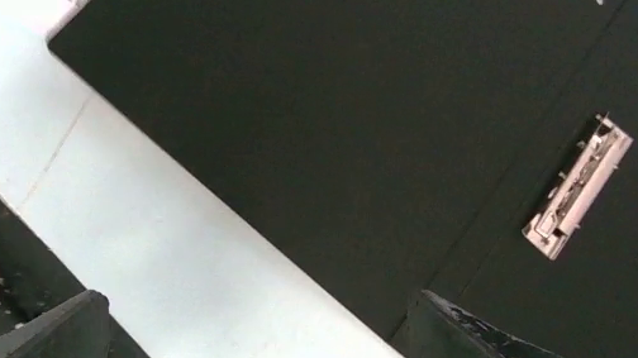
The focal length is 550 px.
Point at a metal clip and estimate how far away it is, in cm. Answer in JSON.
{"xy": [551, 228], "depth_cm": 33.1}
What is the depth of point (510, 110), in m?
0.333
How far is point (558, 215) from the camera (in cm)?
33.3
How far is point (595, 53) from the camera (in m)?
0.351
